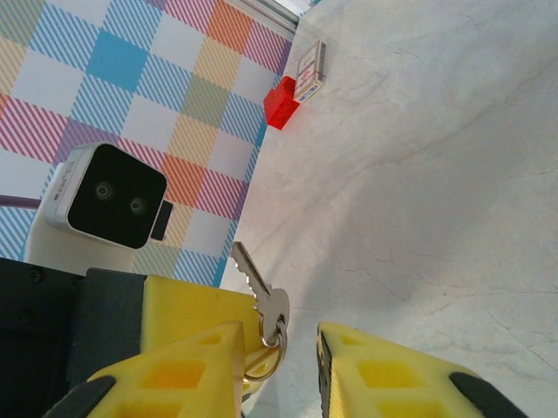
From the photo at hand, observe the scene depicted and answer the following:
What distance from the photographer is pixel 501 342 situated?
0.732 ft

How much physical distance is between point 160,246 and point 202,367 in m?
0.645

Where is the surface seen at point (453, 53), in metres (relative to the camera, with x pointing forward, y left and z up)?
(0.329, -0.173, 0.152)

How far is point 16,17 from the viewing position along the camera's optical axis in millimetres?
558

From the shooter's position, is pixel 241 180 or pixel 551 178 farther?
pixel 241 180

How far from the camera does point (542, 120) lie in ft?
0.791

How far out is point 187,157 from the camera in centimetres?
69.6

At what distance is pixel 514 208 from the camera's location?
0.240 m

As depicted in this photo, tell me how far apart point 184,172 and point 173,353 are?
25.63 inches

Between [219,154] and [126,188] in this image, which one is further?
[219,154]

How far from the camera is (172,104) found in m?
0.677

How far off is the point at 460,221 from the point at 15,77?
26.92 inches

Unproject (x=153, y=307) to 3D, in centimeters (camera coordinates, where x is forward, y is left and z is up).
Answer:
(9.8, 3.5, -2.8)

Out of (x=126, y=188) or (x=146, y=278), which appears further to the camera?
(x=126, y=188)

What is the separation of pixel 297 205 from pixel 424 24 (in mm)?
269

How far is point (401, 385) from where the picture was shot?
0.232ft

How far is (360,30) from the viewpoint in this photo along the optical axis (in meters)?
0.491
